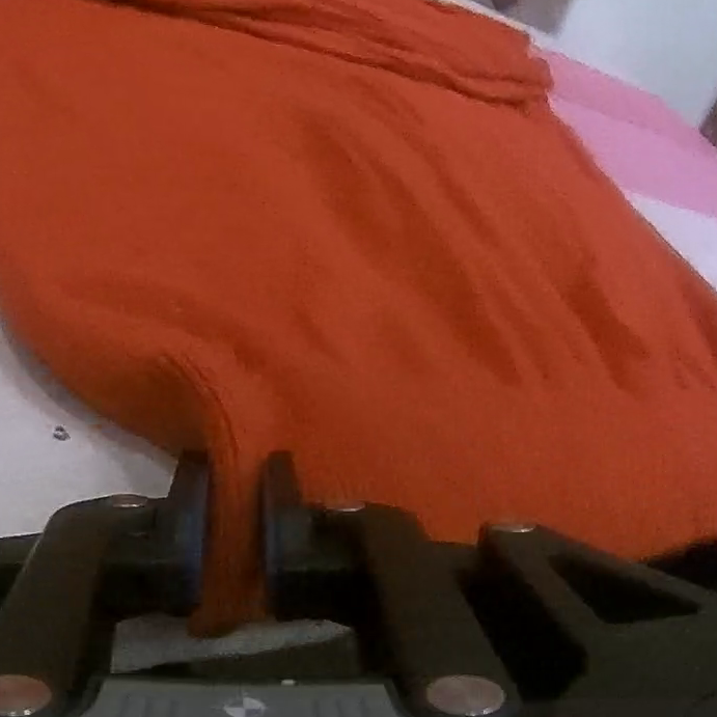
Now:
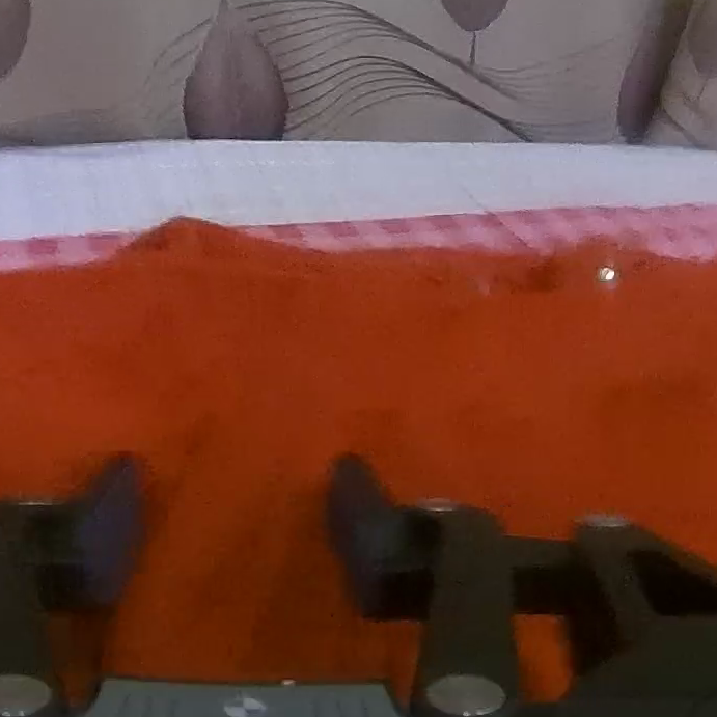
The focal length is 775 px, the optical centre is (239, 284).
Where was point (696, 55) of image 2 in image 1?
out of view
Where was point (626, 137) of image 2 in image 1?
out of view
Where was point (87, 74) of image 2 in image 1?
out of view
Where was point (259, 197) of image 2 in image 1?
out of view
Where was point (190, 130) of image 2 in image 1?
out of view
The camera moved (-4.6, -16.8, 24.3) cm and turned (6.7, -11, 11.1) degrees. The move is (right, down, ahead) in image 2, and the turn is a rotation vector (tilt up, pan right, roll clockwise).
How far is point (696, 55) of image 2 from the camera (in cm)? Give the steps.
Match in image 1: out of view, so can't triangulate
Estimated depth ≈ 42.7 cm
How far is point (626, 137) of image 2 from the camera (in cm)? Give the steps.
Match in image 1: out of view, so can't triangulate
Estimated depth ≈ 47.5 cm
